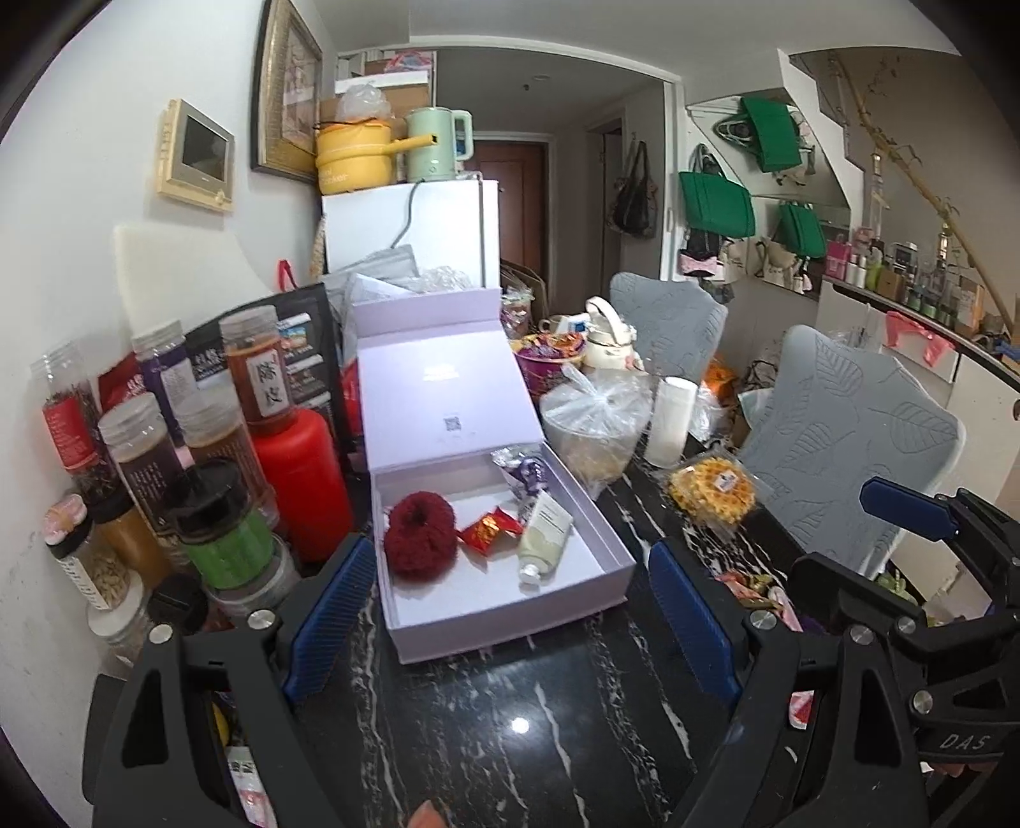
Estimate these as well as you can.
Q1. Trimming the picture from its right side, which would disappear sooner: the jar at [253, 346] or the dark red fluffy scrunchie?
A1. the dark red fluffy scrunchie

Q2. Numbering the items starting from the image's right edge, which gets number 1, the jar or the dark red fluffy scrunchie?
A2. the dark red fluffy scrunchie

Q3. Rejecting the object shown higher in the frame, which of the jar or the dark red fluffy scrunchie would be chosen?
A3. the dark red fluffy scrunchie

